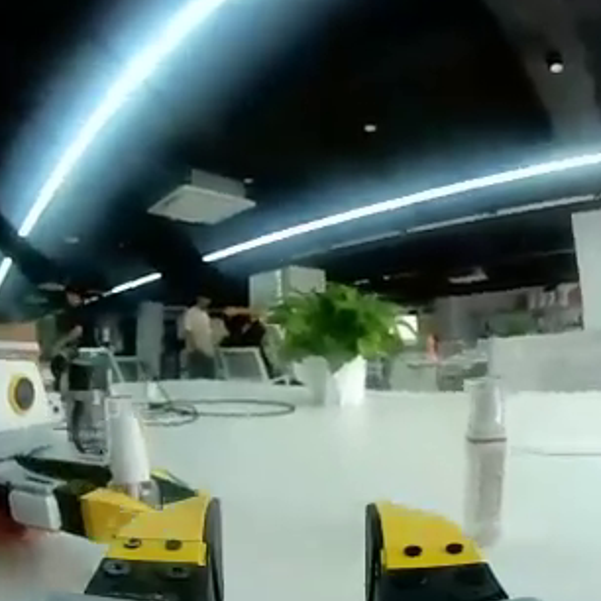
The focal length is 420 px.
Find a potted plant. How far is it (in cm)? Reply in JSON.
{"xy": [338, 327], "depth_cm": 97.9}
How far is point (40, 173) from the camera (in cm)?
336.2
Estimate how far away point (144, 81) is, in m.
2.524
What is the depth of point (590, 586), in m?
0.157
